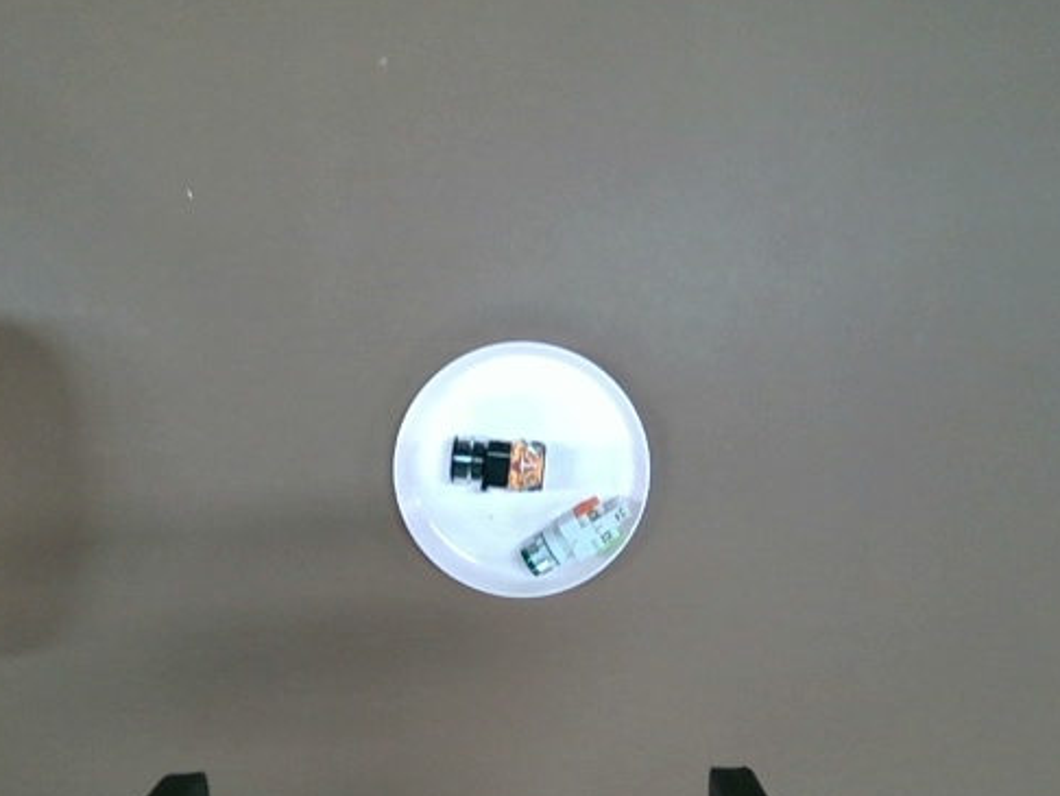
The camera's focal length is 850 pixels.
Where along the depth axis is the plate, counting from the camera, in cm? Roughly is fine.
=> 61 centimetres.
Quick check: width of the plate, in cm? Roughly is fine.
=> 18 centimetres.
